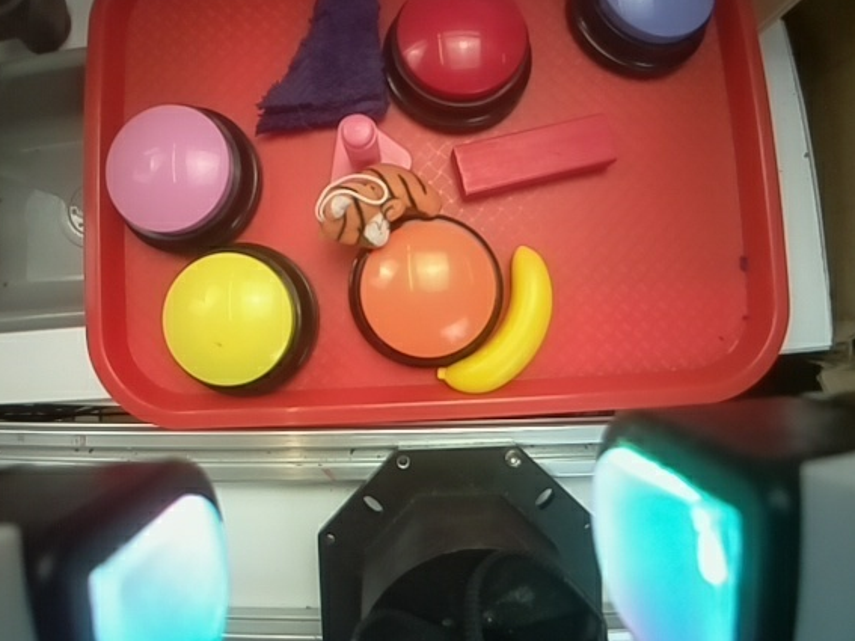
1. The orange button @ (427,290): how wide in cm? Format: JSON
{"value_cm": 8}
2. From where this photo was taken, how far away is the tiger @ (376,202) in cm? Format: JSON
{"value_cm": 24}
